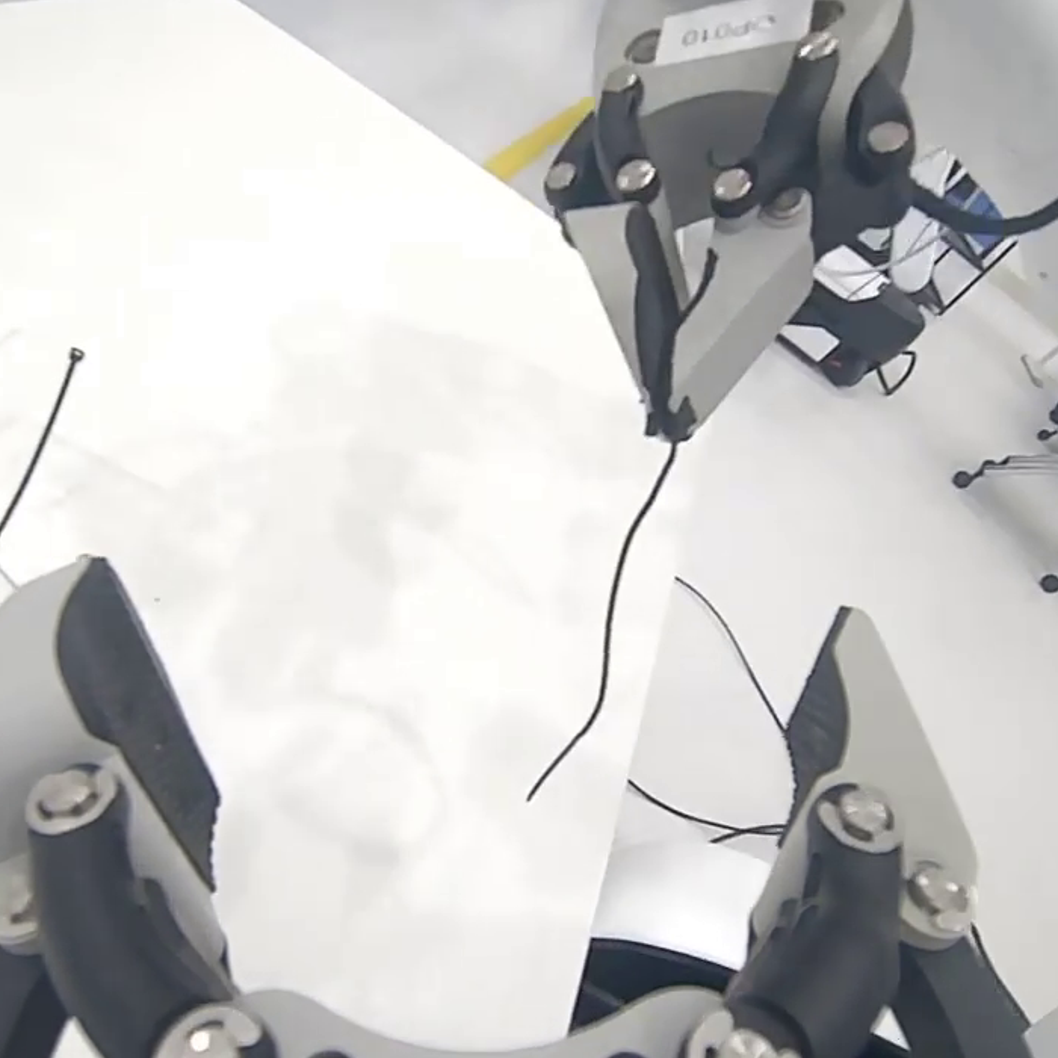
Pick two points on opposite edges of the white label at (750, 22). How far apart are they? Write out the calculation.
True span ≈ 3.3 cm
Endpoints: (660, 39), (810, 12)
Apparent span = √((810 − 660)² + (39 − 12)²) = 152 px
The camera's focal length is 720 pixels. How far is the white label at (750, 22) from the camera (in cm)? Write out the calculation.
Depth = focal length × true span ÷ apparent span = 720 × 3.3 ÷ 152 = 15.6 cm
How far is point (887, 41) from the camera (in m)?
0.147
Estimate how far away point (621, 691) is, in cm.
37.3
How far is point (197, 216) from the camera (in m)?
0.436
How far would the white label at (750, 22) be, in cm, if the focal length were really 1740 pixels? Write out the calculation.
Depth = focal length × true span ÷ apparent span = 1740 × 3.3 ÷ 152 = 37.8 cm
